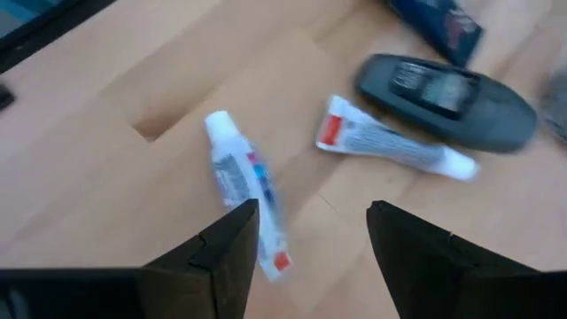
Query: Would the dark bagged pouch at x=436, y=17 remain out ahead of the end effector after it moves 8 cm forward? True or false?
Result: True
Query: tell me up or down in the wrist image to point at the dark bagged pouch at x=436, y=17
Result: Up
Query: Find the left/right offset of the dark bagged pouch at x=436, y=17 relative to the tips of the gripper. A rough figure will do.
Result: Right: 10 cm
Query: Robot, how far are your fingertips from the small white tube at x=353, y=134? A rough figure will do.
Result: 8 cm
